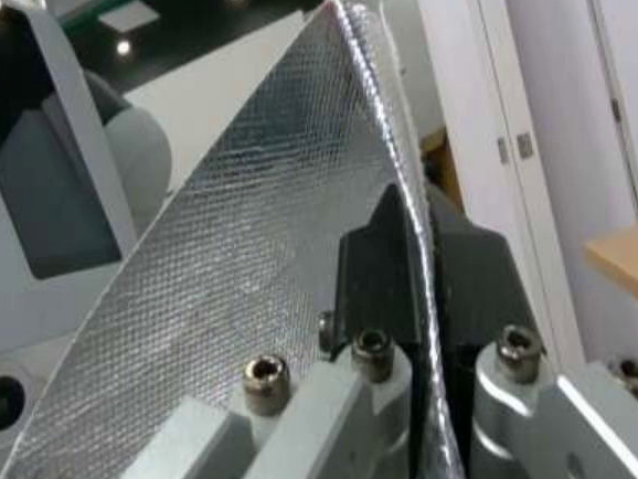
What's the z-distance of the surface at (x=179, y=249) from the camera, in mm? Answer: Approximately 159 millimeters
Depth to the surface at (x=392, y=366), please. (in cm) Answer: Approximately 9.3 centimeters
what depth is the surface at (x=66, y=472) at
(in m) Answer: Approximately 0.157 meters
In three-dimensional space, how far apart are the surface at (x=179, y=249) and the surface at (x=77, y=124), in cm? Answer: Approximately 24.8 centimeters
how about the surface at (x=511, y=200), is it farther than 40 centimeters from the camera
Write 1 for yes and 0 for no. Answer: 1
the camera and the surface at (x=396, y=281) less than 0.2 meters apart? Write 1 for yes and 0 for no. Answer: 1
